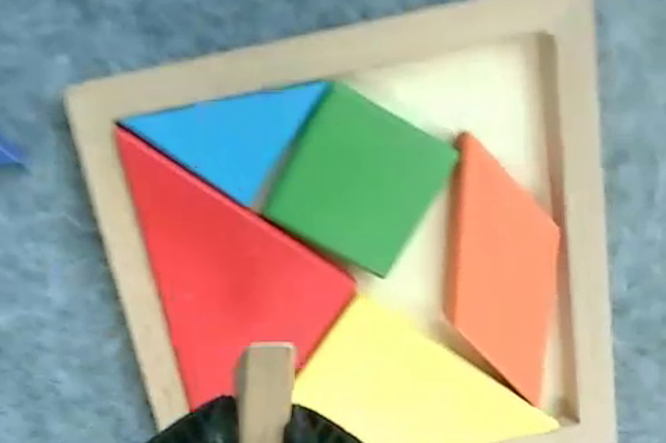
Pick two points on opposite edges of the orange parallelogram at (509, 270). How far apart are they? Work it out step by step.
True size ~ 2.8 cm
Edges: (446, 266), (558, 274)
Size in the image = sqrt((558 - 446)**2 + (274 - 266)**2) = 112 px
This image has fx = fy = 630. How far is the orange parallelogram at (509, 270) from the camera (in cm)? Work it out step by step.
Distance = focal length * true size / size in the image = 630 * 2.8 / 112 = 15.8 cm
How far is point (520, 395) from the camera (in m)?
0.168
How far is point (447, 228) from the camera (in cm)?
15.7
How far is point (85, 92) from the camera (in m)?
0.142
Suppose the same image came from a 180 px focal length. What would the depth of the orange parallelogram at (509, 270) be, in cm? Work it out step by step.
Distance = focal length * true size / size in the image = 180 * 2.8 / 112 = 4.5 cm
